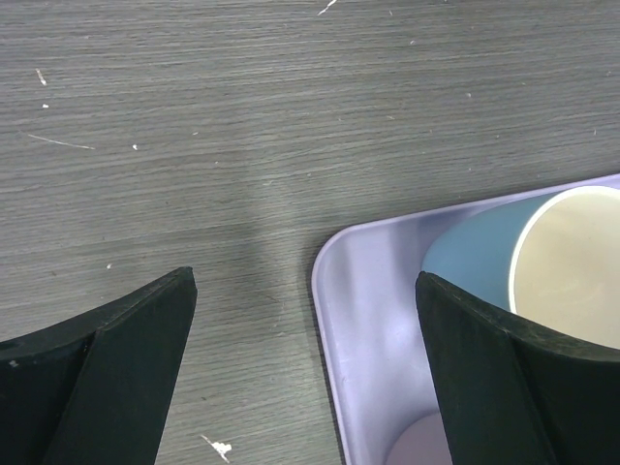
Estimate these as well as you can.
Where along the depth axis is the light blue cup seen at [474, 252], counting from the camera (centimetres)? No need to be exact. 18
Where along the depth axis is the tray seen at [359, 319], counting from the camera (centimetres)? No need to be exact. 24
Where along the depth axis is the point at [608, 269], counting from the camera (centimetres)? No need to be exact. 18
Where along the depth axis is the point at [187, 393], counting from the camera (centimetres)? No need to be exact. 22
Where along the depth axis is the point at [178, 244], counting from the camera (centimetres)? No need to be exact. 23
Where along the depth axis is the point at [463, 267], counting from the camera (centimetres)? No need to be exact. 18
